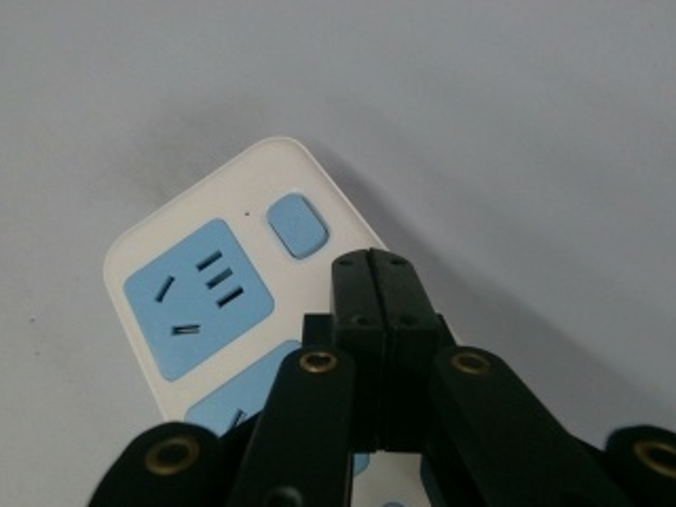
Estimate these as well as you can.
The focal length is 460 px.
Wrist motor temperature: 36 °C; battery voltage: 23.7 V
Please tell me the depth of the spot at pixel (132, 87) as seen from the camera. Answer in a sentence.
Along the camera's viewing axis, the spot at pixel (132, 87) is 194 mm out.
Estimate the distance that separates the spot at pixel (472, 364) and the spot at pixel (632, 68). Answer in a sentence.
The spot at pixel (472, 364) and the spot at pixel (632, 68) are 138 mm apart.
Could you work out the distance between the spot at pixel (100, 153) and the point at (296, 224)? Reply in plain English.
Straight-line distance, the spot at pixel (100, 153) to the point at (296, 224): 111 mm.
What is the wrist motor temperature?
The wrist motor temperature is 36 °C.
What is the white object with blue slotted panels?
A power strip
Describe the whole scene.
A white power strip with blue socket panels and a blue button lies at an angle on a plain pale grey surface. A black gripper with brass-coloured rings at its joints reaches in from the bottom, covering part of the strip. Soft shadows fall across the surface.
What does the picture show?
A black gripper is held over a white and blue power strip on a pale grey surface.
Identify the one closer to the camera: the spot at pixel (548, 104) or the point at (296, 224). Answer in a sentence.
Between the point at (296, 224) and the spot at pixel (548, 104), the nearer to the camera turns out to be the point at (296, 224).
